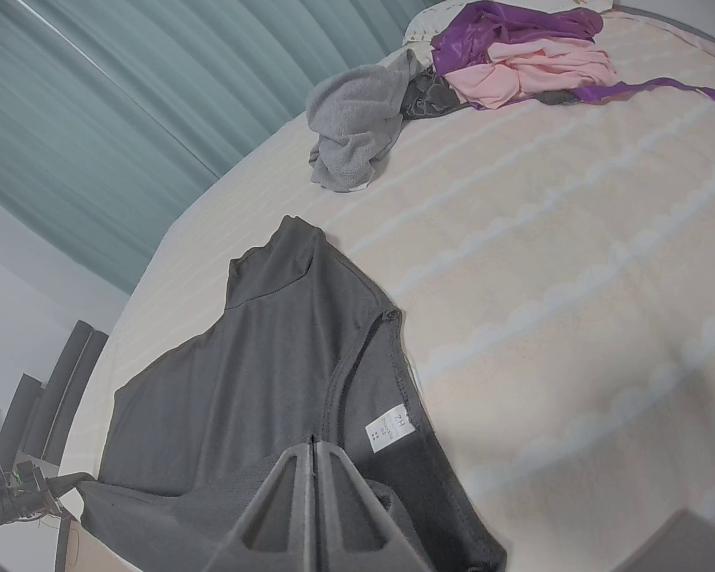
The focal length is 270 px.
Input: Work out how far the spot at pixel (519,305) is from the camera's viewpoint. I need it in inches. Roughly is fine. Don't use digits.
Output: Seven inches.
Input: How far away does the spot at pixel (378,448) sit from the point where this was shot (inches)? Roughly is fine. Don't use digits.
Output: Six inches.
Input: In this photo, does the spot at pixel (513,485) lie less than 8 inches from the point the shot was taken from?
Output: Yep.
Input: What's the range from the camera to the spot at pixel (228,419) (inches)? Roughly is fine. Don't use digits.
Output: Nine inches.
